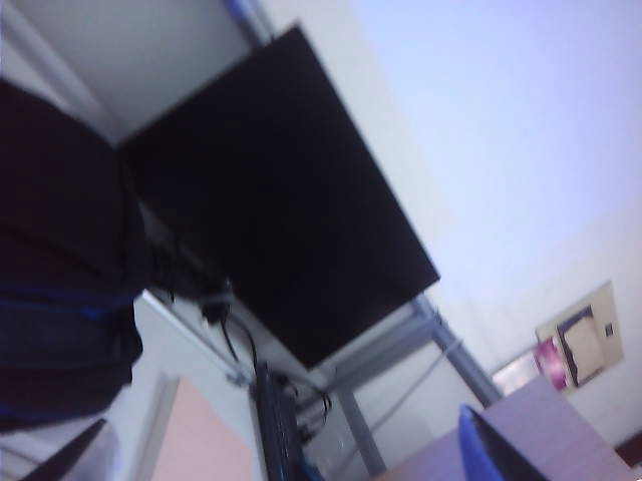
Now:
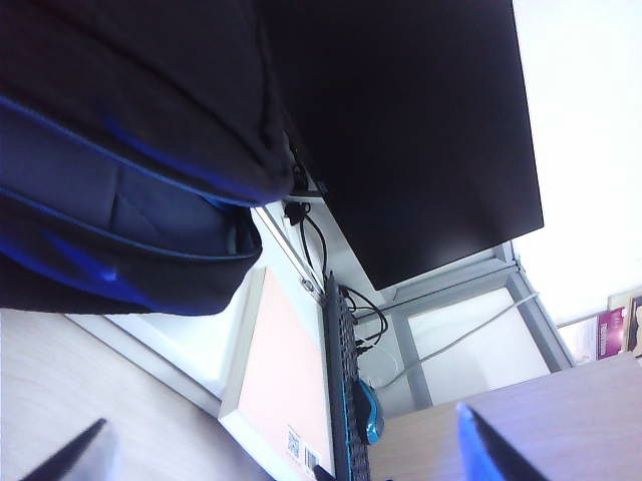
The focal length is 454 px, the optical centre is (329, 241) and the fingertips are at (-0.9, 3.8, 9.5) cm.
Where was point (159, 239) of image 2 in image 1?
[27, 356]
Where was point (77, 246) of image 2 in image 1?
out of view
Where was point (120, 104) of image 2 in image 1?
out of view
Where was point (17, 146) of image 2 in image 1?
out of view
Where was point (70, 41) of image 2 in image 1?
out of view
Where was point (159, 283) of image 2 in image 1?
[27, 393]
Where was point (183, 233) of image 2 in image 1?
[58, 348]
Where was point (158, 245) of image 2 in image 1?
[25, 360]
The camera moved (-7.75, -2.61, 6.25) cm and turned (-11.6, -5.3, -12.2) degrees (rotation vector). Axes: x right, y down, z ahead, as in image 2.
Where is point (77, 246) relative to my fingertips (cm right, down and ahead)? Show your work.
Same point in image 1: out of view, so can't triangulate
Depth: about 20.8 cm
Right of the camera = (x - centre x) * depth / focal length = (77 - 329) * 20.8 / 454 = -11.5 cm
Down from the camera = (y - centre y) * depth / focal length = (246 - 241) * 20.8 / 454 = 0.2 cm
Offset = (right, down, depth) - fingertips = (-11.5, 0.2, 20.8) - (-0.9, 3.8, 9.5) = (-10.6, -3.6, 11.3) cm
Between the fingers? no
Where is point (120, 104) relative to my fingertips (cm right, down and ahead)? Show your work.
Same point in image 1: out of view, so can't triangulate
Depth: about 17.2 cm
Right of the camera = (x - centre x) * depth / focal length = (120 - 329) * 17.2 / 454 = -7.9 cm
Down from the camera = (y - centre y) * depth / focal length = (104 - 241) * 17.2 / 454 = -5.2 cm
Offset = (right, down, depth) - fingertips = (-7.9, -5.2, 17.2) - (-0.9, 3.8, 9.5) = (-7.0, -9.0, 7.7) cm
Between the fingers? no
